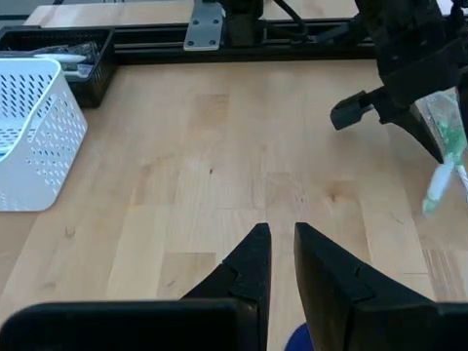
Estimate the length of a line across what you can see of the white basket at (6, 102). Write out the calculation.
Actual size ≈ 16.0 cm
Opposite edges: (11, 58), (11, 210)
Size in the image = 210 - 58 = 152 px
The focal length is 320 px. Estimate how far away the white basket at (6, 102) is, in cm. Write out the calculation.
Distance = focal length * actual size / size in the image = 320 * 16.0 / 152 = 33.7 cm
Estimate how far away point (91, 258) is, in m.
0.29
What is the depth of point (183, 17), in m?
0.51
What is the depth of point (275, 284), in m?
0.27
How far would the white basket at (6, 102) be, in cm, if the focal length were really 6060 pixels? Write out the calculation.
Distance = focal length * actual size / size in the image = 6060 * 16.0 / 152 = 637.9 cm
